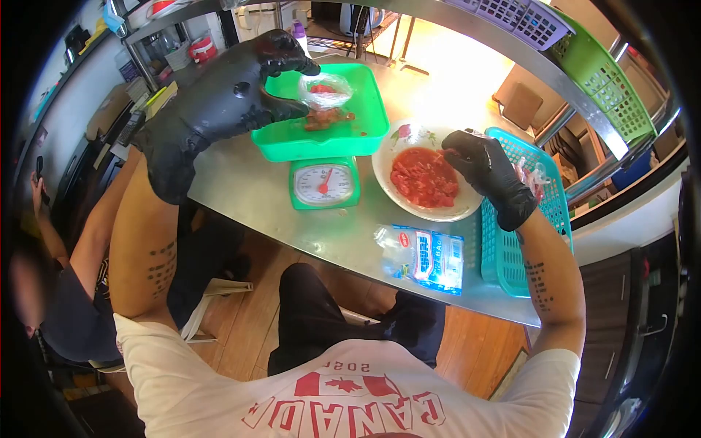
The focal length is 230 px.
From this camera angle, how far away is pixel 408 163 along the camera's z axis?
419mm

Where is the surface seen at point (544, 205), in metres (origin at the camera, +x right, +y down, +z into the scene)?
(0.488, -0.043, 0.412)

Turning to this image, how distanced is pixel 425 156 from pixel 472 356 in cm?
121.7

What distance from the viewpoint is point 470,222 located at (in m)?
0.45

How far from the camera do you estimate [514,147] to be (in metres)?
0.41

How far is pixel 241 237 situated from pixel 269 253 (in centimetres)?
18.0

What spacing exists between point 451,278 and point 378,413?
0.26 m

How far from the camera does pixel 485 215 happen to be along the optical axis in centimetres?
39.3

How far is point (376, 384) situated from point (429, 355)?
1.047 ft

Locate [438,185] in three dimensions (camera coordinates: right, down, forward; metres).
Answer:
(0.165, -0.071, 0.406)

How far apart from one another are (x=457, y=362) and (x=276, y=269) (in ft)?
3.78

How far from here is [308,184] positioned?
0.35 m

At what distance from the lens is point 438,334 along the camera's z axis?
0.53 meters

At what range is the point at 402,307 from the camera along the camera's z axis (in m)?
0.62

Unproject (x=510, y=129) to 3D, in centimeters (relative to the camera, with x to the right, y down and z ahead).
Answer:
(50.4, -29.5, 53.9)

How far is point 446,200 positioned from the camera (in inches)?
15.38

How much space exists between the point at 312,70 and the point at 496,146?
0.25 metres

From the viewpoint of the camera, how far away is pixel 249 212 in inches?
15.46
